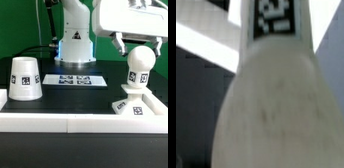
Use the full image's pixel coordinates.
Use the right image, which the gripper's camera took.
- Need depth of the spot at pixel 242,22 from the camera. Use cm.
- 10.1 cm
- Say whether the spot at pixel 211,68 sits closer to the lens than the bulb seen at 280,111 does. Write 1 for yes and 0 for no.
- 0
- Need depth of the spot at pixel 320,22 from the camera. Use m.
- 0.175 m
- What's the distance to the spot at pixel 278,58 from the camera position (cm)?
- 7.4 cm
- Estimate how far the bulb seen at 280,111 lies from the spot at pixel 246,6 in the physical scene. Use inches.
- 1.9 in
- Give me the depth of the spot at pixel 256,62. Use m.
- 0.076 m
